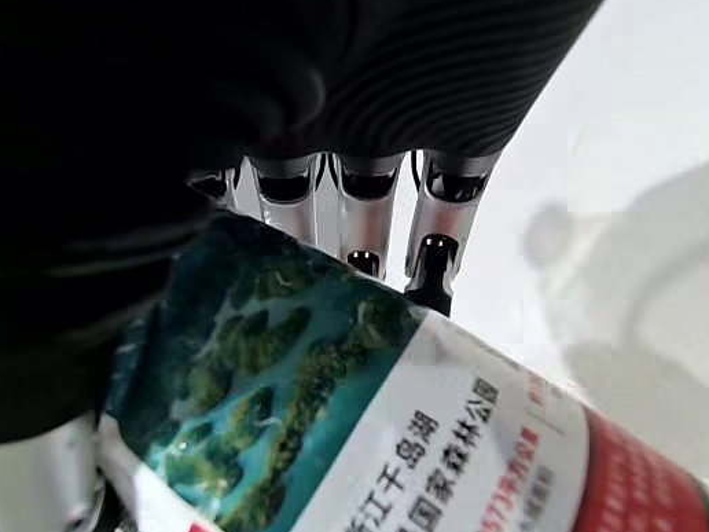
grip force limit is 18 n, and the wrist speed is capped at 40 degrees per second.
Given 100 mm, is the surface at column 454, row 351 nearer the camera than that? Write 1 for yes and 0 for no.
1
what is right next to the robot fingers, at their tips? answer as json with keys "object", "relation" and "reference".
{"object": "bottle with a printed label", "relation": "next to", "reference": "robot fingers"}
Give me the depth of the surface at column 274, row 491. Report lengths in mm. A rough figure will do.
63 mm
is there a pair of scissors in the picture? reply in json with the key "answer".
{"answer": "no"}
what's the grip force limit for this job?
the grip force limit is 18 n.
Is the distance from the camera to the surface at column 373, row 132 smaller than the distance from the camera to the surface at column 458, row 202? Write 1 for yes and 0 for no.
1
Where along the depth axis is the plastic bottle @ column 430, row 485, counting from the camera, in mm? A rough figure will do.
62 mm
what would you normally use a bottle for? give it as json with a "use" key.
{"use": "holding drinks such as water"}
